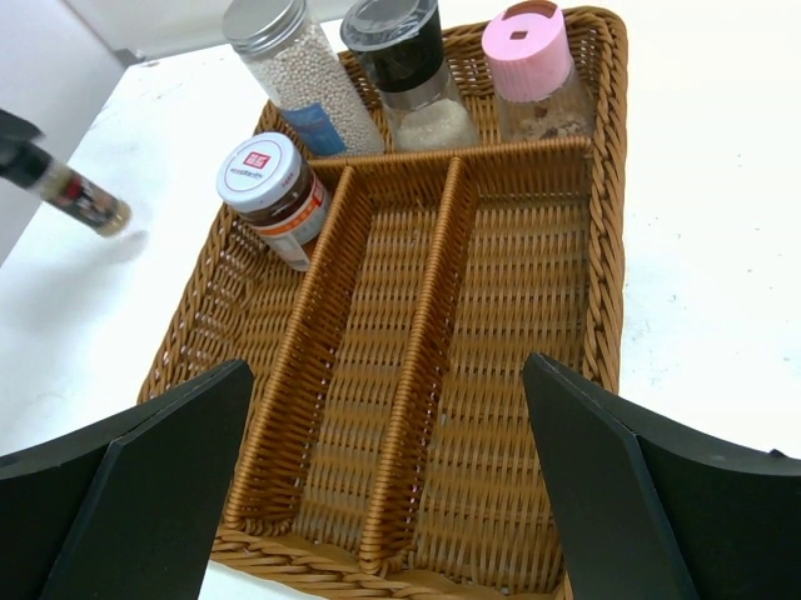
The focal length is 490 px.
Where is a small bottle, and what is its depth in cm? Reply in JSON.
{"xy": [268, 184], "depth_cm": 31.7}
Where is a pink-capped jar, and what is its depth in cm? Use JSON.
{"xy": [541, 94], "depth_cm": 28.8}
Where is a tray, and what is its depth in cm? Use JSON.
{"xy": [388, 480], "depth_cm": 24.4}
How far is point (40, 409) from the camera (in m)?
0.453
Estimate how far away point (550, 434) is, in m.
0.122
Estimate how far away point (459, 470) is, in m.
0.286
